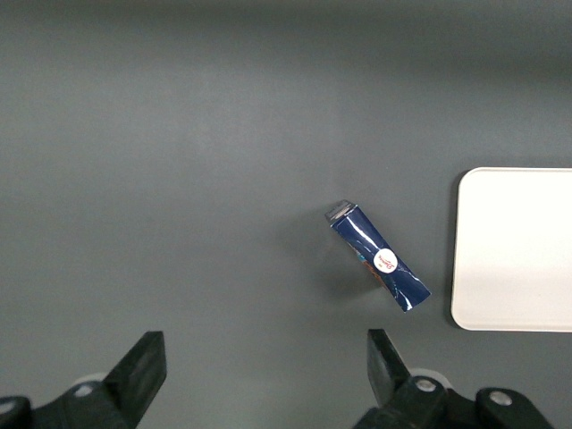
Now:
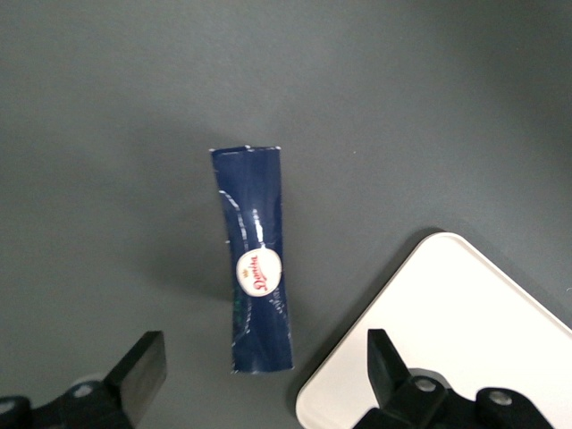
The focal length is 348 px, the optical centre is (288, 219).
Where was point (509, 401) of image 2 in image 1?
on the gripper
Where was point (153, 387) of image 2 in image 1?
on the gripper
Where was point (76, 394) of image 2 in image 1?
on the gripper
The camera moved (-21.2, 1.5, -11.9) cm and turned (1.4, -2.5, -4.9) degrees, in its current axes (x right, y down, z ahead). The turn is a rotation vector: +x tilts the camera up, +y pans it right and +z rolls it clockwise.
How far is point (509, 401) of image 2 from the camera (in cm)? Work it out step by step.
Match in image 1: it moves with the camera, so can't triangulate
Depth ≈ 9.2 cm
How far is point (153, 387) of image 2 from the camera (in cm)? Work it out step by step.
Match in image 1: it moves with the camera, so can't triangulate
Depth ≈ 13.6 cm
